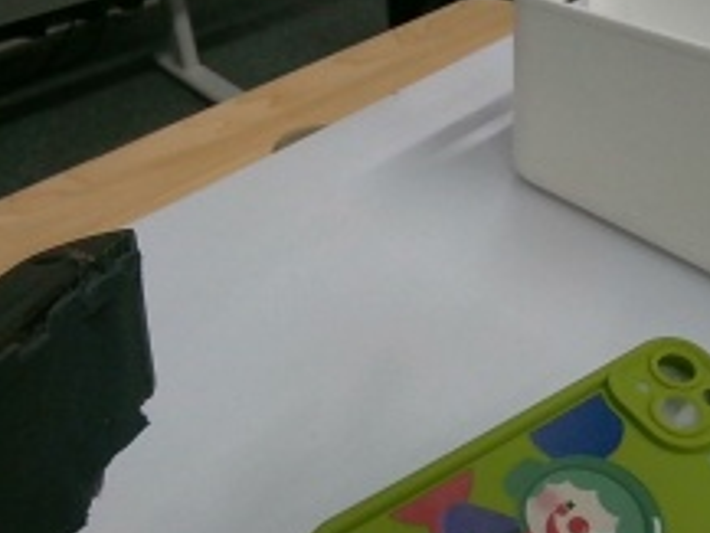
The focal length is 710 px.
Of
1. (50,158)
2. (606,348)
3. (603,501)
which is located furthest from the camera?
(50,158)

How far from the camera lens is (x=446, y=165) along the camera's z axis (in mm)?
347

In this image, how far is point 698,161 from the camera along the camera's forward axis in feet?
0.803

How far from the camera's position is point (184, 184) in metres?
0.380

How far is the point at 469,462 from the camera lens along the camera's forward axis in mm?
210

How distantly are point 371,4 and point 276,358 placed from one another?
81.44 inches

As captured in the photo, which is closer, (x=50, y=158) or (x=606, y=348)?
(x=606, y=348)

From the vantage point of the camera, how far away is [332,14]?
210.3 centimetres

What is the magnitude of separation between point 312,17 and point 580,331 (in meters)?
1.999

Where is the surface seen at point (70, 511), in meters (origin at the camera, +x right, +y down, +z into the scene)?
(-0.029, 0.025, 0.077)

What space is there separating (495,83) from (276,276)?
19.5 cm

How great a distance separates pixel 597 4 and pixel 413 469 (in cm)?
23.4

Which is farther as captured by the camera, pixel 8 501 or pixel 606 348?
pixel 606 348

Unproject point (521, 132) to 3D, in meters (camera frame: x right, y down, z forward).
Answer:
(0.074, -0.059, 0.307)

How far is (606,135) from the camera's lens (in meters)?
0.271

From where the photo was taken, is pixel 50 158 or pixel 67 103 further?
pixel 67 103

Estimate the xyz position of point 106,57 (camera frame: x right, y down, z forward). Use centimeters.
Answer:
(-65.8, -56.1, 194.1)

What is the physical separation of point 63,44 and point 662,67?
2047 millimetres

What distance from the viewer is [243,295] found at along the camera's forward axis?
0.938ft

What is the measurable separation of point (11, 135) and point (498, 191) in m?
1.601

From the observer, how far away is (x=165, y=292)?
0.291m

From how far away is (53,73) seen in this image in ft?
6.193

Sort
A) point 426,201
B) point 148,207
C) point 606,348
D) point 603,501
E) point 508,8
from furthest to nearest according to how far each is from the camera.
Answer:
point 508,8
point 148,207
point 426,201
point 606,348
point 603,501
